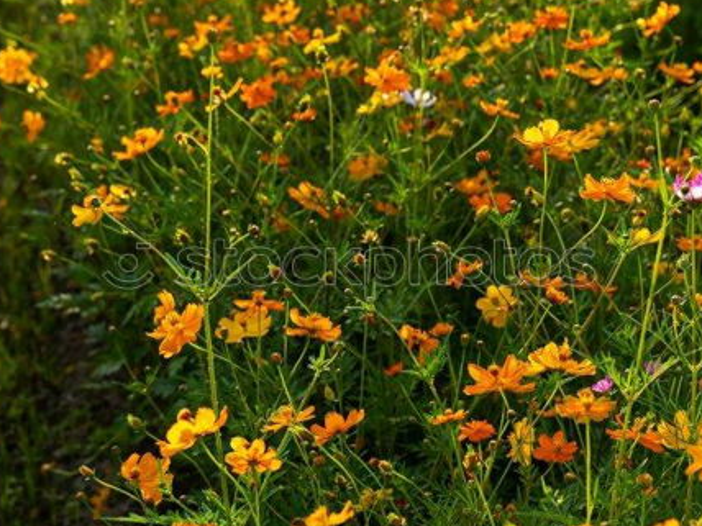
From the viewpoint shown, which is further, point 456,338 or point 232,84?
point 232,84

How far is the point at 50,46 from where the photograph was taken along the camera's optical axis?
13.3 feet

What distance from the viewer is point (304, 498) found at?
7.68 feet

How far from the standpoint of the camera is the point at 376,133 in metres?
3.10

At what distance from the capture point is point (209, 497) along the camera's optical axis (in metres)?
2.13

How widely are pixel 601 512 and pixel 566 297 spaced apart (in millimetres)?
381

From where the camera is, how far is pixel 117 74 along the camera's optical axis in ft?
12.1

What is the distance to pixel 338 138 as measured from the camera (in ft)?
10.8

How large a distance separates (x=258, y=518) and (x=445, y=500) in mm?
484

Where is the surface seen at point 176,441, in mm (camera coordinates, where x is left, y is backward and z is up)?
(239, -1857, -244)

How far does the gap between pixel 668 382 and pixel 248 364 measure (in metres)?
0.75

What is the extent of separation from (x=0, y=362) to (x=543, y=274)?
2.06 m

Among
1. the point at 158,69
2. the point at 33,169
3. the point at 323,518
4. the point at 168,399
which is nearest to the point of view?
the point at 323,518

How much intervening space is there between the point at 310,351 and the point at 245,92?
54 cm

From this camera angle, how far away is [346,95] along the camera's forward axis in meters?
3.26

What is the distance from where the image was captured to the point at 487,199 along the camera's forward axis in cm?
266

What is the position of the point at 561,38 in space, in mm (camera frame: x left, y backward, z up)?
(-514, -3319, 548)

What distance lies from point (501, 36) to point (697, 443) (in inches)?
55.7

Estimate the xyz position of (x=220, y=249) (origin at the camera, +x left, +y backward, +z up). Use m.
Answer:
(0.28, -2.87, 0.03)

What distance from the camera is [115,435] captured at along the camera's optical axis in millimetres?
3203

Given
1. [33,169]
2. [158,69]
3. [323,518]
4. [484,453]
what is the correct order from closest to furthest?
[323,518] → [484,453] → [158,69] → [33,169]

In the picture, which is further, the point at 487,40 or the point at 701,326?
the point at 487,40

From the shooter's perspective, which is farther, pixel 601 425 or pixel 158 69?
pixel 158 69
